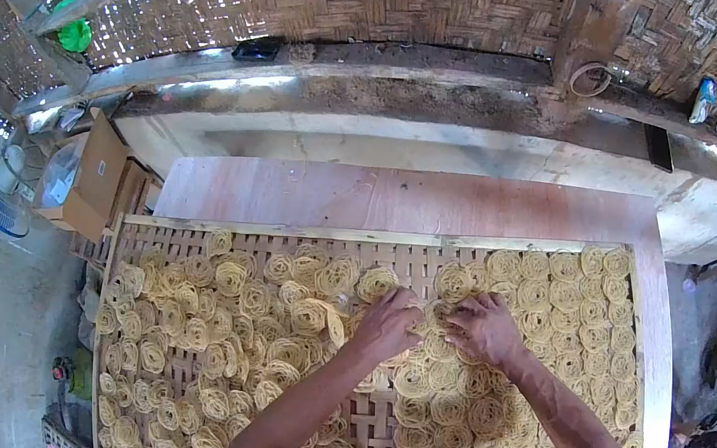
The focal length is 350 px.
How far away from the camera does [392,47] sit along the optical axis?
0.647m

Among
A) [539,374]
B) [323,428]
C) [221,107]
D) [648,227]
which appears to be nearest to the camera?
[539,374]

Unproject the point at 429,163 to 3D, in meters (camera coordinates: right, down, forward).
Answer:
(0.173, -0.151, 0.840)

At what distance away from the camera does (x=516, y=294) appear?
1.878 ft

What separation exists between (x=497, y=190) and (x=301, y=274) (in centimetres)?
42.1

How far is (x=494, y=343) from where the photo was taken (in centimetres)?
46.5

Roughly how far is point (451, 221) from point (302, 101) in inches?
16.41

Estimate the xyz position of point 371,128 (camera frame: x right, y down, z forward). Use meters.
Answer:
(0.025, -0.211, 0.748)

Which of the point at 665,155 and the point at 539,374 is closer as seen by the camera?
the point at 539,374

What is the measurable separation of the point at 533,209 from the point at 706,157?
2.059 ft

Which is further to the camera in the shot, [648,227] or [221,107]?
[221,107]

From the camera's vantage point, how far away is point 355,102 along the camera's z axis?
0.726 meters

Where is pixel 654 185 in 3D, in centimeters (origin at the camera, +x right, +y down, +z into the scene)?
(78.9, -11.2, 68.1)

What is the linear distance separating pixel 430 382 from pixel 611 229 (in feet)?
1.610

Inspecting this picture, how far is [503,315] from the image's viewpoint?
1.619 ft

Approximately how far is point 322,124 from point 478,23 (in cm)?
39.8

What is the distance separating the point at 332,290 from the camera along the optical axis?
0.607 meters

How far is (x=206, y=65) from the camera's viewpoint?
67.5 centimetres

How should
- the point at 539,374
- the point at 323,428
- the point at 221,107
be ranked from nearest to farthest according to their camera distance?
1. the point at 539,374
2. the point at 323,428
3. the point at 221,107

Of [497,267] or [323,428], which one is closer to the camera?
[323,428]

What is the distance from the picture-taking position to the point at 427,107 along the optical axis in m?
0.705

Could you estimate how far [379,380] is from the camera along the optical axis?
54.5cm

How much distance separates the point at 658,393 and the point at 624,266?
0.289 metres
